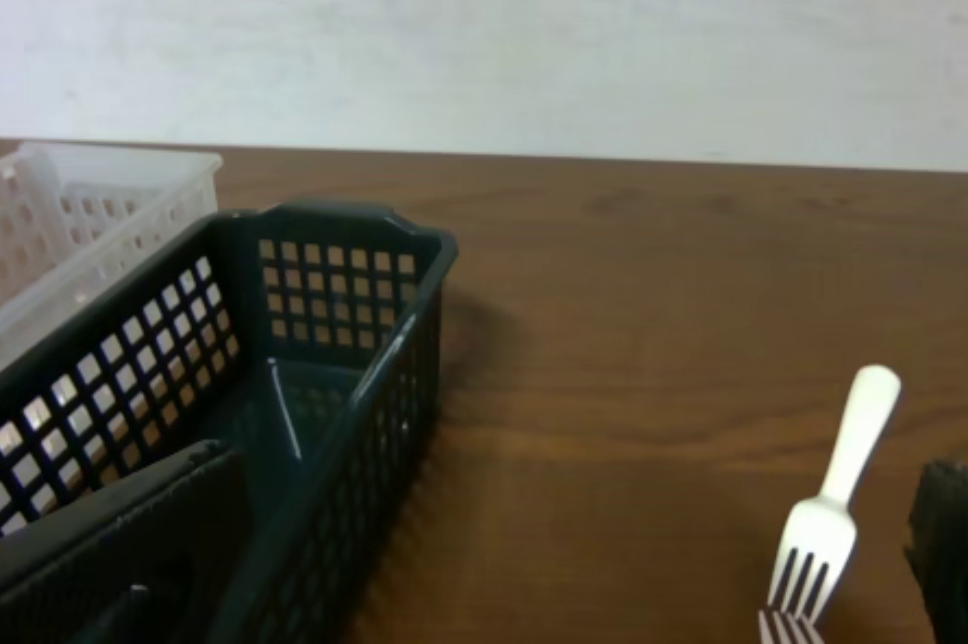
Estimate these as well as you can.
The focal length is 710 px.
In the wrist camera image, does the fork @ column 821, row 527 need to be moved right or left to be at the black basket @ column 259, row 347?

left

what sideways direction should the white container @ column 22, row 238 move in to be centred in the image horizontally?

right

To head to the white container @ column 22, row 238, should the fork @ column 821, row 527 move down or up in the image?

up

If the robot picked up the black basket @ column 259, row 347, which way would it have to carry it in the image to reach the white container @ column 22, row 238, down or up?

up

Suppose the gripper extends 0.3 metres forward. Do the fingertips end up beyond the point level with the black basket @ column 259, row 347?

yes

